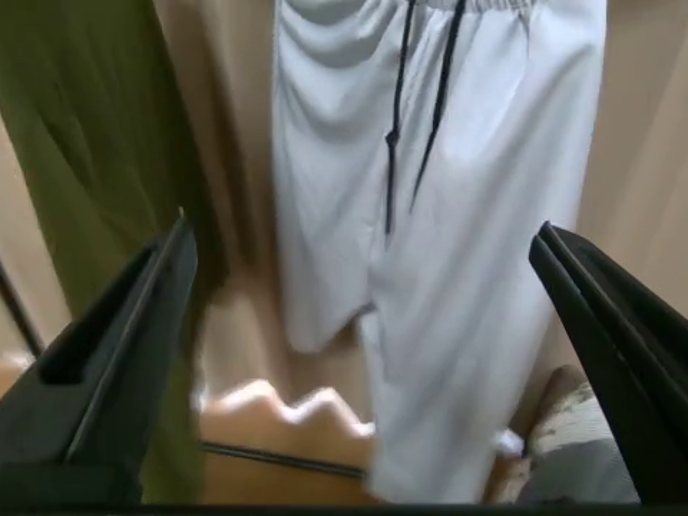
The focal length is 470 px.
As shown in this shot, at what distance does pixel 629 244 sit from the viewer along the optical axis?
810mm

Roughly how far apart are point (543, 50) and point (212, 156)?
55.1cm

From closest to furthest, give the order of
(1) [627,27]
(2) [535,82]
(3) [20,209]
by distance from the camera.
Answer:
(2) [535,82] → (1) [627,27] → (3) [20,209]

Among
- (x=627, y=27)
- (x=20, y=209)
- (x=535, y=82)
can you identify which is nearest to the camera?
(x=535, y=82)

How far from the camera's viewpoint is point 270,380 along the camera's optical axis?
111.7 centimetres

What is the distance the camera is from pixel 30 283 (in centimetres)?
94.4

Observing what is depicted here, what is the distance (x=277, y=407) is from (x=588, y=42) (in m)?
0.937

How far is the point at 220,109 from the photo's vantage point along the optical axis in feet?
2.294

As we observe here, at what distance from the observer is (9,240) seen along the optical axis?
869 mm

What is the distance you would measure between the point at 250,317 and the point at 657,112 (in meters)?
0.803

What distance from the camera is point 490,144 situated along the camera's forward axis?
0.382 m

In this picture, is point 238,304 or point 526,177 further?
point 238,304

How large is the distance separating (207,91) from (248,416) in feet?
2.274

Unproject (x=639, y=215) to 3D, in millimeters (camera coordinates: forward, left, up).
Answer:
(786, -493, 71)

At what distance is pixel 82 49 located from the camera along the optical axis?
0.364 meters

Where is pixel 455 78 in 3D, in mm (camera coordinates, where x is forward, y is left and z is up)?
(396, -93, 152)

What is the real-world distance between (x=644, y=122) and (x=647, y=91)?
0.159ft

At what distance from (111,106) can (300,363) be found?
30.85 inches

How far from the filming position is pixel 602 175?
0.738m

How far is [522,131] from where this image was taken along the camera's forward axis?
36.2cm

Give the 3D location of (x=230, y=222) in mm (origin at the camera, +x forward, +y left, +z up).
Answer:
(840, 207, 63)

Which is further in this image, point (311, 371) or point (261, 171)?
point (311, 371)

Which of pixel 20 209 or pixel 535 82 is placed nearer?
pixel 535 82
